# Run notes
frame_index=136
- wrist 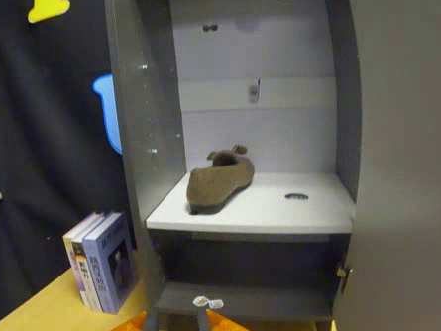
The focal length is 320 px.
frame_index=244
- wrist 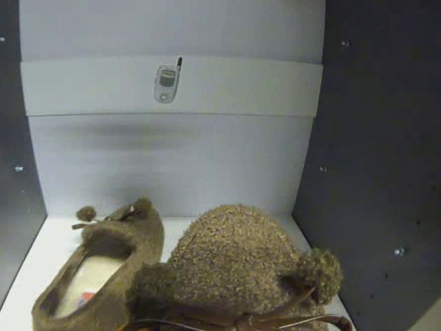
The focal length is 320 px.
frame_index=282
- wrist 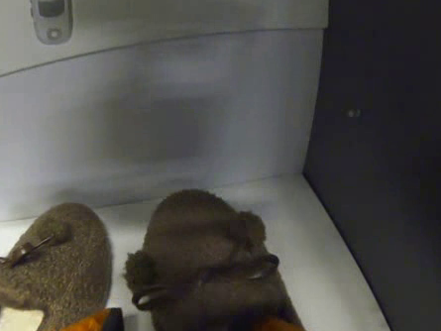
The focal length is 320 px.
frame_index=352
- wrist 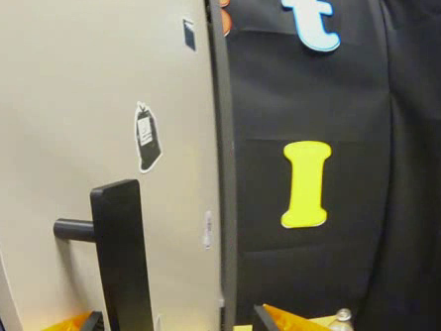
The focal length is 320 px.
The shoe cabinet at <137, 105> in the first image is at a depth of 47.8 cm.
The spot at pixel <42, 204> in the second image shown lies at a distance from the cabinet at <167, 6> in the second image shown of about 31.2 cm.
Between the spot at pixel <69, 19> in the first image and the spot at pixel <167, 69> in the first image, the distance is 44.5 cm.
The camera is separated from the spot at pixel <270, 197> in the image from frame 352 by 97.1 cm.
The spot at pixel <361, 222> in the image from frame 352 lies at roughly 101.5 cm from the camera.
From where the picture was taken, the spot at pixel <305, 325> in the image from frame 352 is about 11.7 cm away.
